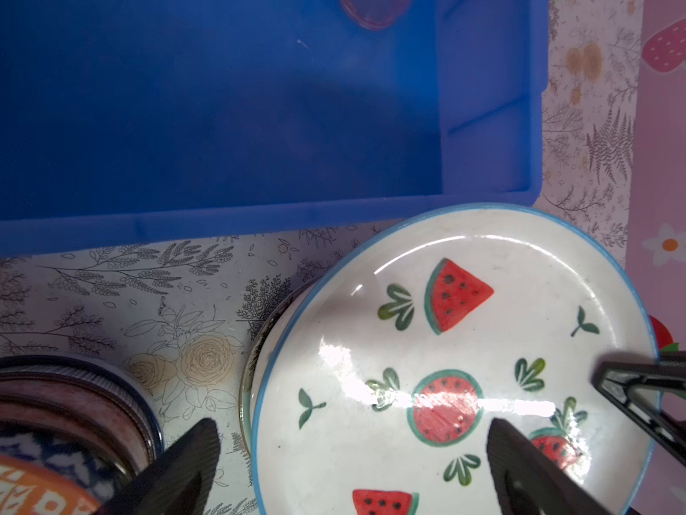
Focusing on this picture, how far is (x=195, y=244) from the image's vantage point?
8.67 inches

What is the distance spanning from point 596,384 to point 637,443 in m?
0.038

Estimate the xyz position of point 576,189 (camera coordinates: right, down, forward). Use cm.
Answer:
(31.9, -8.7, 38.4)

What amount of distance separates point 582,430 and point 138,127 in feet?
1.056

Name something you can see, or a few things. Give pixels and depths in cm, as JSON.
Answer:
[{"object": "blue plastic bin", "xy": [222, 228], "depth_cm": 13.5}]

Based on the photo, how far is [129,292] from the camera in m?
0.207

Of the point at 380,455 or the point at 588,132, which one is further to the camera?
the point at 588,132

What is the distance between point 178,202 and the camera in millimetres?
209

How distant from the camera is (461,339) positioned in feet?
0.467

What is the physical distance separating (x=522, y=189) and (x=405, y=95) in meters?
0.133

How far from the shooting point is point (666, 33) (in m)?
0.446

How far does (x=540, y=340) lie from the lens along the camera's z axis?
0.147 meters

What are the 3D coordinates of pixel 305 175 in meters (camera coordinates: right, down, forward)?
(-0.031, -0.062, 0.241)

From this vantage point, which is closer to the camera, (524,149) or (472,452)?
(472,452)

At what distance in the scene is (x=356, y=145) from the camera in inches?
10.09

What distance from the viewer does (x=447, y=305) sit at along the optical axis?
0.139 metres

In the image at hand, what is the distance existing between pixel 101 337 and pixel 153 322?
0.031 meters

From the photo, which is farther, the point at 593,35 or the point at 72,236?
the point at 593,35
